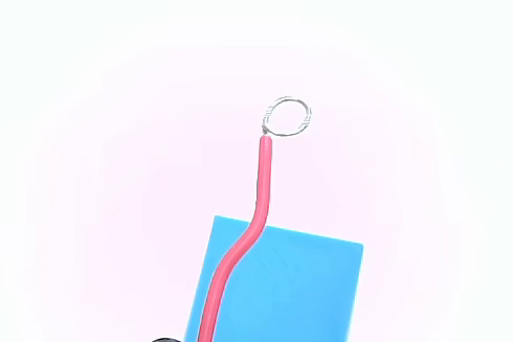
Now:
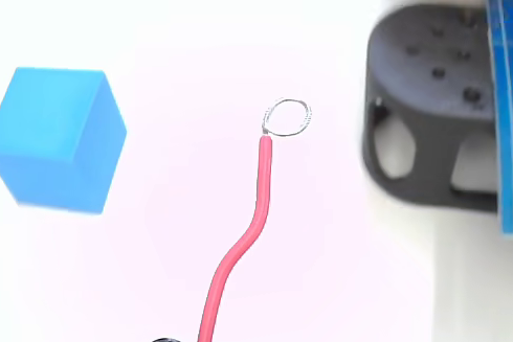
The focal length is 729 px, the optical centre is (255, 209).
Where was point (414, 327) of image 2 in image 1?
out of view
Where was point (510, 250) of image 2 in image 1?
out of view
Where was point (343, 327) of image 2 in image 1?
out of view
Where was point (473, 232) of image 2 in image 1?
out of view
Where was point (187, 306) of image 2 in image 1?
out of view
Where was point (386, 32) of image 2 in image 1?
out of view
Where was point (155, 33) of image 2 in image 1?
[397, 147]
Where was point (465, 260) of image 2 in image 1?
out of view
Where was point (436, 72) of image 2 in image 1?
out of view
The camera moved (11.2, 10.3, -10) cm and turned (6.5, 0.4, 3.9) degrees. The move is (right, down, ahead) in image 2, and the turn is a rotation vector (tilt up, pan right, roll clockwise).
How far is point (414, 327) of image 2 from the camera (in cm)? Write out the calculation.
Same point in image 1: out of view, so can't triangulate
Estimated depth ≈ 30.1 cm
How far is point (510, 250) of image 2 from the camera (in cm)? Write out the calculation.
Same point in image 1: out of view, so can't triangulate
Estimated depth ≈ 31.2 cm
